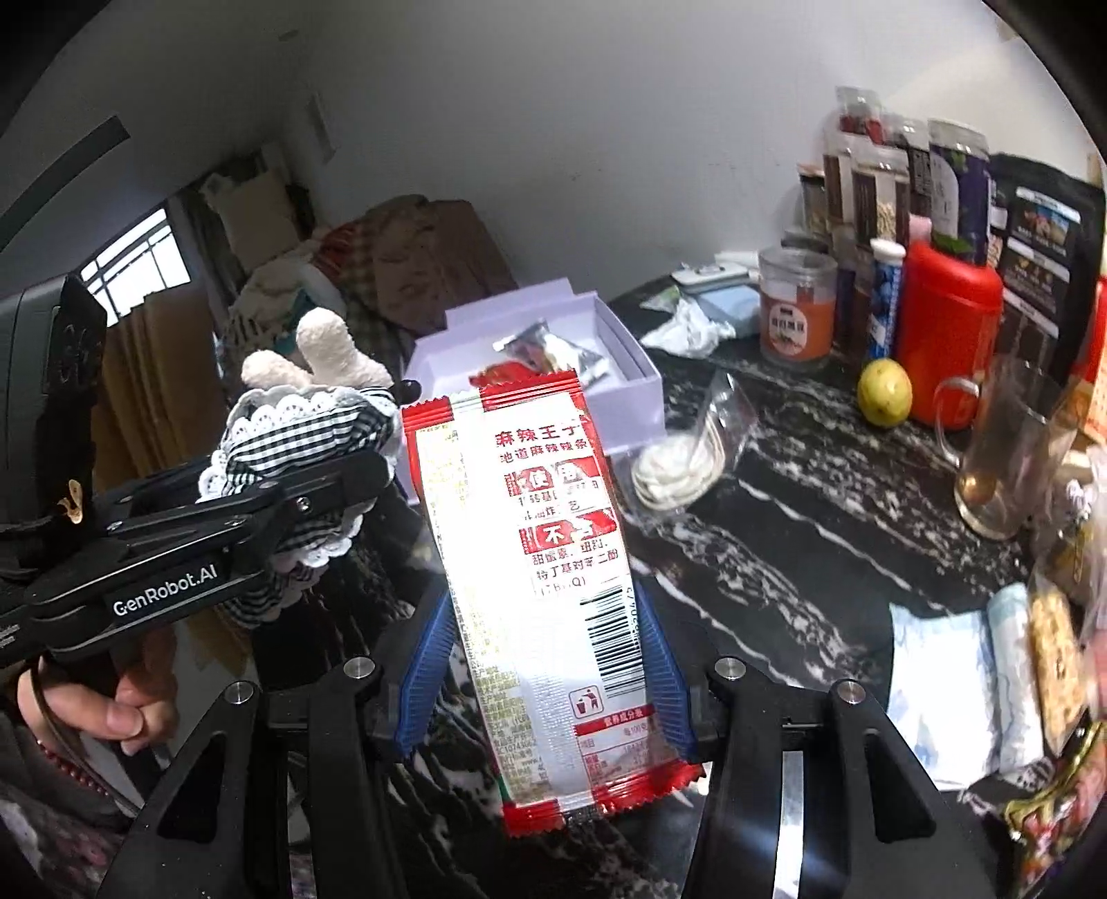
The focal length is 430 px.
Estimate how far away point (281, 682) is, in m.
0.23
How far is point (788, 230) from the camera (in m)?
0.41
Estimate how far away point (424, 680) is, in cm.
8.1
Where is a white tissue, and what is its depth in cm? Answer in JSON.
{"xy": [690, 335], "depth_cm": 44.6}
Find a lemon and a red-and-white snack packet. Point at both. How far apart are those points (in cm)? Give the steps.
Lemon: pixel (885, 385), depth ≈ 25.5 cm
Red-and-white snack packet: pixel (509, 469), depth ≈ 12.1 cm
Gap across the image ≈ 29.0 cm
Depth gap = 25.5 - 12.1 = 13.4 cm
Total distance = sqrt(gap across the image^2 + depth gap^2) = sqrt(29.0^2 + 13.4^2) = 31.9 cm
